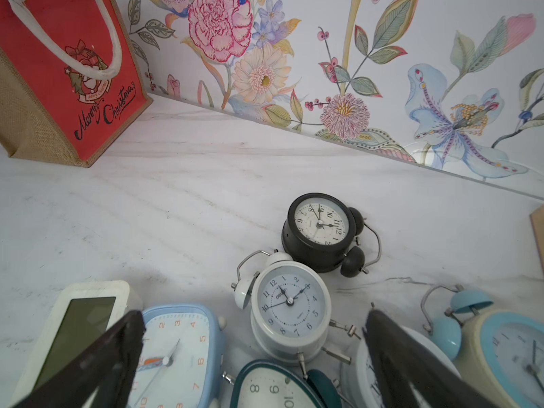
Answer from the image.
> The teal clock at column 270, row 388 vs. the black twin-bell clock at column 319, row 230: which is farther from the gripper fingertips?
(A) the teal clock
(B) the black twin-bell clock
B
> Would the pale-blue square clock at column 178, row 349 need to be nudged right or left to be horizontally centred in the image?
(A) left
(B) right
B
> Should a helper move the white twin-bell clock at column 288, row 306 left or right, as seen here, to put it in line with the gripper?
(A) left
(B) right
A
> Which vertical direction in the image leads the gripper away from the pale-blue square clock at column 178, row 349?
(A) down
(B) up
B
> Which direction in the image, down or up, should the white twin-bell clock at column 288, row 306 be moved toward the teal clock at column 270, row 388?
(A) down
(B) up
A
